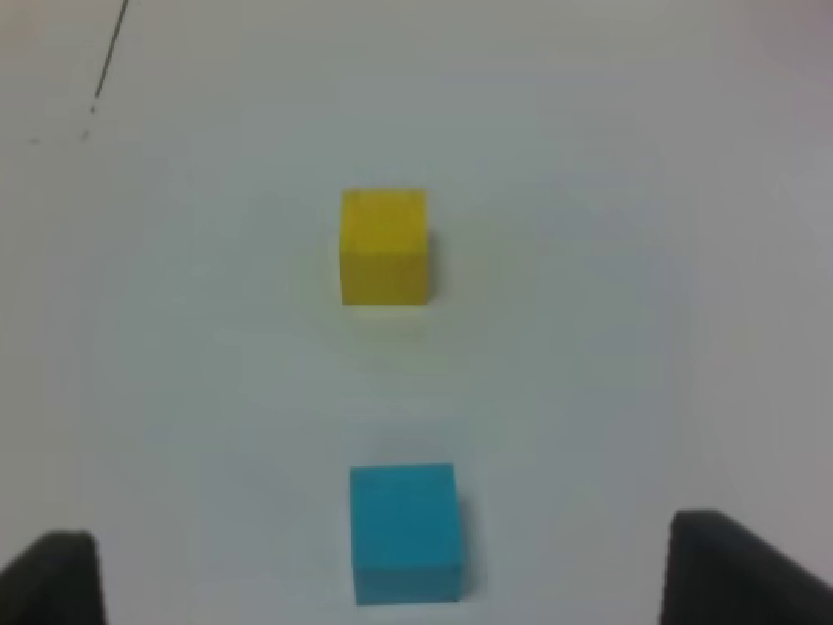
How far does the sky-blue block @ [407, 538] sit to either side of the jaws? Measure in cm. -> 2.6 to the right
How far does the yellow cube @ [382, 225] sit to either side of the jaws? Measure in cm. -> 2.5 to the right
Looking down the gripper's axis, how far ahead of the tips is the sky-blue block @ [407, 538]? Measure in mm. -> 185
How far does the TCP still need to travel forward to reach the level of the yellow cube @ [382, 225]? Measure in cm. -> 31.9
